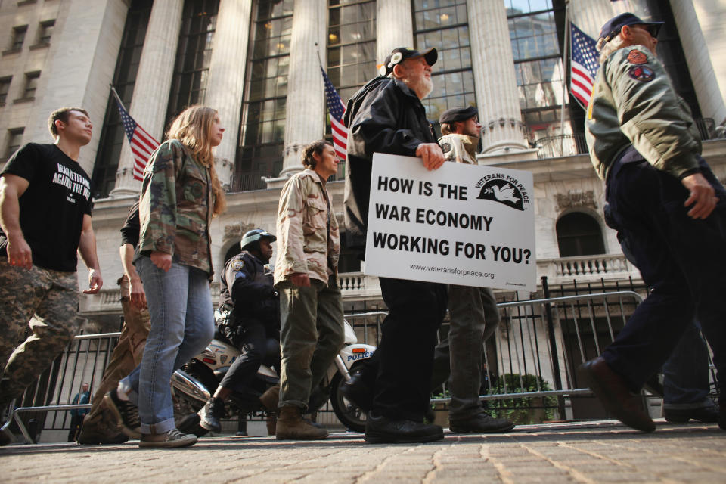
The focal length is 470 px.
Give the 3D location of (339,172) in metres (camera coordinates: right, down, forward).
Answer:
(-0.95, -2.84, 19.22)

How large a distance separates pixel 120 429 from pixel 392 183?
234cm

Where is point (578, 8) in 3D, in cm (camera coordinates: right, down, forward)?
(830, -897, 1800)

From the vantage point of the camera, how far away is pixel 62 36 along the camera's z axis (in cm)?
2417

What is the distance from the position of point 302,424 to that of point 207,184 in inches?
70.8

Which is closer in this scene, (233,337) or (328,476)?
(328,476)

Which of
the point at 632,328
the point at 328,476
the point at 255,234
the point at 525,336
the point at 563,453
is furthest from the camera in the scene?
the point at 525,336

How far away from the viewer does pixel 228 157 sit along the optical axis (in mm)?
19938

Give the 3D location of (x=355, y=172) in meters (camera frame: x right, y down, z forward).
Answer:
(-0.04, -0.41, 2.80)

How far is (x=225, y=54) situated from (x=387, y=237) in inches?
850

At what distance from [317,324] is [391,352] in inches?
64.4

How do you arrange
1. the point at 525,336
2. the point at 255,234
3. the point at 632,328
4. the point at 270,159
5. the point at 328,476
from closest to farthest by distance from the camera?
1. the point at 328,476
2. the point at 632,328
3. the point at 255,234
4. the point at 525,336
5. the point at 270,159

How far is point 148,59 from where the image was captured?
22.1 m

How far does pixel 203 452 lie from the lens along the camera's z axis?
2.08 meters

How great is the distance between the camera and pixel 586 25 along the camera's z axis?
57.6 feet

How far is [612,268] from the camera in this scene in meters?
13.7

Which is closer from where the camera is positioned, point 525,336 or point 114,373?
point 114,373

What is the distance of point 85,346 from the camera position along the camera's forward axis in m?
12.0

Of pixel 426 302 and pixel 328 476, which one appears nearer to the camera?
pixel 328 476

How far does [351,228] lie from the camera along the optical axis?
2.68 m

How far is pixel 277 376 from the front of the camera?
441 centimetres

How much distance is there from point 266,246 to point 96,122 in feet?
73.9

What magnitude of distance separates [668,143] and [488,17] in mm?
19289
